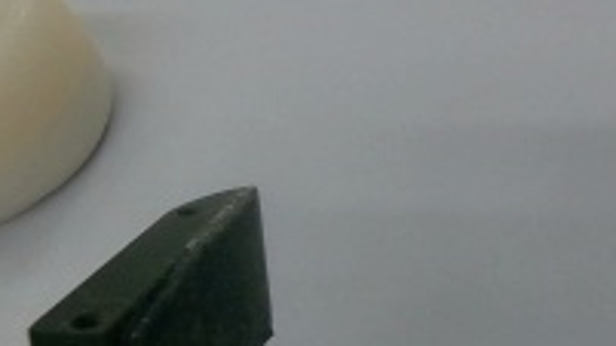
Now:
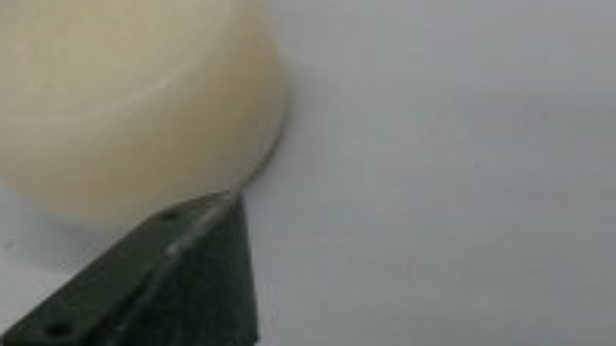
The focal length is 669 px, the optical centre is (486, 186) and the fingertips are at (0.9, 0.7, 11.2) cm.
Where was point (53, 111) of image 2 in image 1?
out of view
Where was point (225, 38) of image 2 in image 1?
[18, 42]
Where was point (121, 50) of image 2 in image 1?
out of view
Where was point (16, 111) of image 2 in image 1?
out of view
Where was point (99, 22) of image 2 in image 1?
out of view
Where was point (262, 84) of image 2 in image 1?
[65, 87]
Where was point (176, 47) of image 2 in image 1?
out of view
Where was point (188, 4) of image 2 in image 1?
out of view
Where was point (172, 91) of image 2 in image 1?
out of view
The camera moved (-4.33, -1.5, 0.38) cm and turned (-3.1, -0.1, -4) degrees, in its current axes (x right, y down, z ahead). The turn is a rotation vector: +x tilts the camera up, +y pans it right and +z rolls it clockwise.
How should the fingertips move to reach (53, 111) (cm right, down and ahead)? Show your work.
Same point in image 1: out of view, so can't triangulate
Depth ≈ 12.3 cm
Right of the camera = (x − centre x) × depth ÷ focal length = (53 − 486) × 12.3 ÷ 669 = -8.0 cm
Down from the camera = (y − centre y) × depth ÷ focal length = (111 − 186) × 12.3 ÷ 669 = -1.4 cm
Offset = (right, down, depth) − fingertips = (-8.0, -1.4, 12.3) − (0.9, 0.7, 11.2) = (-8.9, -2.1, 1.1) cm
Is that point where the fingertips would close? no
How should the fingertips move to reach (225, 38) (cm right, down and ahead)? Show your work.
Same point in image 1: (18, 42)
Lens distortion: small
Corrected for the turn = (18, 42) rotated by (3.1, 0.1, 4) degrees = (26, -29)
Parallax in x = 26 − 225 = -199 px
Pixels from centre = 26 − 486 = -460 px
Depth = (focal length × move right − pixels from centre × move ahead) ÷ parallax = (669 × (-4.33) − (-460) × 0.38) ÷ (-199) = (-2896.77 − (-174.8)) ÷ (-199) = -2721.97 ÷ (-199) = 13.7 cm
Right of the camera = (x − centre x) × depth ÷ focal length = (225 − 486) × 13.7 ÷ 669 = -5.3 cm
Down from the camera = (y − centre y) × depth ÷ focal length = (38 − 186) × 13.7 ÷ 669 = -3.0 cm
Offset = (right, down, depth) − fingertips = (-5.3, -3.0, 13.7) − (0.9, 0.7, 11.2) = (-6.2, -3.7, 2.5) cm
Is that point where the fingertips would close? no
